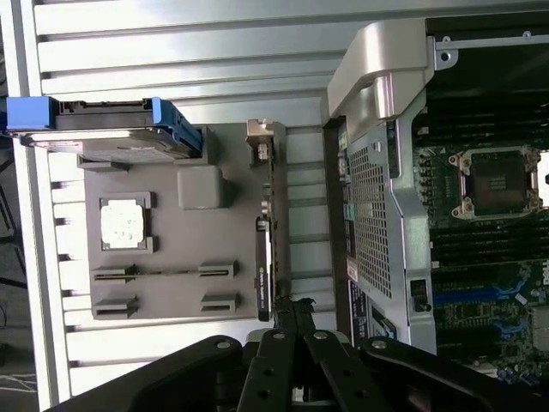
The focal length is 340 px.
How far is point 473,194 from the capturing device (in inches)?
13.90

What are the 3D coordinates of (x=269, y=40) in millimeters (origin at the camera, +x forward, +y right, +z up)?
(367, -4, 185)

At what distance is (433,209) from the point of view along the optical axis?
354 millimetres

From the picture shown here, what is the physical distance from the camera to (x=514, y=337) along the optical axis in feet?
1.182

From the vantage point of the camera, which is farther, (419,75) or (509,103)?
(509,103)

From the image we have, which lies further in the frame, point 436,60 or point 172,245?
point 172,245

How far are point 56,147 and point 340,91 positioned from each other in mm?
217

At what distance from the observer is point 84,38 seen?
0.366 m

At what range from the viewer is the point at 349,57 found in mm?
236

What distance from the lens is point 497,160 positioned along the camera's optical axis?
353 millimetres

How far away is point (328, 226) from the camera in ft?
1.226

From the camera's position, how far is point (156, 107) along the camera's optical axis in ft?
0.671

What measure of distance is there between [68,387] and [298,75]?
43.2cm

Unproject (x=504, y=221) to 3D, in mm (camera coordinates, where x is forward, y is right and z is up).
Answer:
(355, 246, -12)

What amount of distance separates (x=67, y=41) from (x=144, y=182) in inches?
6.99

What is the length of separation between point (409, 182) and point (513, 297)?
0.807 feet

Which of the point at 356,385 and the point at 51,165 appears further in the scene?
the point at 51,165

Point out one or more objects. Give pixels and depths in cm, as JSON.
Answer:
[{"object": "gpu", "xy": [263, 273], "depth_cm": 29.2}]
